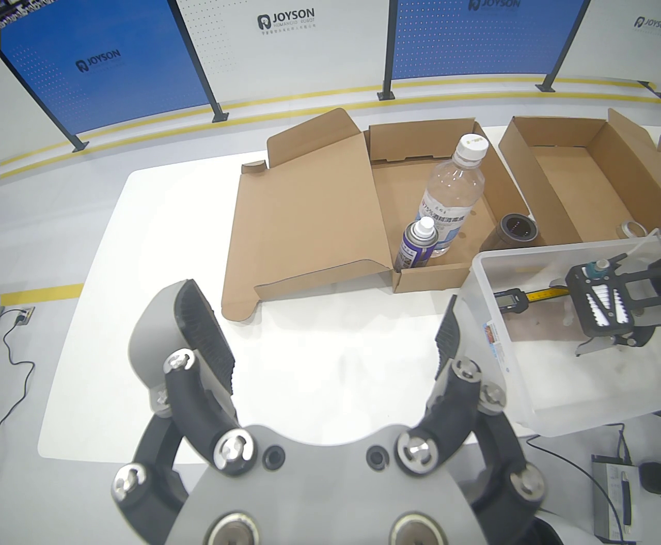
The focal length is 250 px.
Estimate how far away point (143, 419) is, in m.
0.332
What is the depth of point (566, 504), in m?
0.723
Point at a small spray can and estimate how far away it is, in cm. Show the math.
Position in the image: (421, 235)
Opposite edges: (402, 241), (432, 250)
Size in pixels = sqrt((432 - 402)**2 + (250 - 241)**2) = 31 px
True size ~ 4.0 cm
Distance from the camera = focal length * true size / size in pixels = 250 * 4.0 / 31 = 32.3 cm
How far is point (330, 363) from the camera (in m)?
0.346
